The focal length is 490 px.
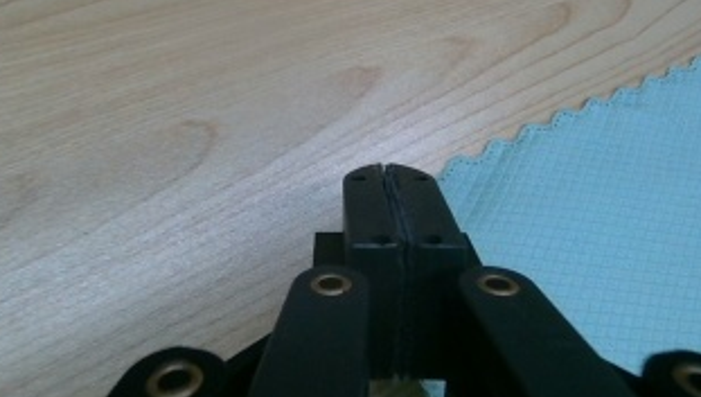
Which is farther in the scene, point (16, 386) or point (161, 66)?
point (161, 66)

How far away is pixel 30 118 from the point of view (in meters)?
0.11

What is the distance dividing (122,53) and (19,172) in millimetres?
41

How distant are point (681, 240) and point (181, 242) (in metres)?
0.14

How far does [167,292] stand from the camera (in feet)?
0.35

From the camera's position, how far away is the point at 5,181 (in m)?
0.11

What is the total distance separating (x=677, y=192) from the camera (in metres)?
0.15

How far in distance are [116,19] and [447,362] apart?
0.398ft

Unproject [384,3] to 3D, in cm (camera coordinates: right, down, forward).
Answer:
(1.1, -6.3, 15.6)

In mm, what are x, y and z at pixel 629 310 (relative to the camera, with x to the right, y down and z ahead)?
(72, 29, 129)

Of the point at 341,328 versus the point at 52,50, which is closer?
the point at 341,328

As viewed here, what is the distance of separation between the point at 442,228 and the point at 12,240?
90 millimetres

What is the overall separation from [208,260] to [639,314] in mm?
110

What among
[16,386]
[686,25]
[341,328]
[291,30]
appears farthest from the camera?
[686,25]

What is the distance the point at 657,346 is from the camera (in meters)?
0.13

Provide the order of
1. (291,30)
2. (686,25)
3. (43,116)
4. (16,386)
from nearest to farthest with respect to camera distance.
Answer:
(16,386) < (43,116) < (291,30) < (686,25)

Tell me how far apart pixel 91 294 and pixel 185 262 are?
2.0 centimetres

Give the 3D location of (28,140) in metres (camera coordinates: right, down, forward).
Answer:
(-0.076, -0.014, 0.112)

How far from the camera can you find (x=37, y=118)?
4.51 inches

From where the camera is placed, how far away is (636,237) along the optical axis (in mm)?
139

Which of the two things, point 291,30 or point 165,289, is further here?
point 291,30

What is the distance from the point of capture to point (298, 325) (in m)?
0.06

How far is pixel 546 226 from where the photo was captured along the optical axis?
13.4 centimetres
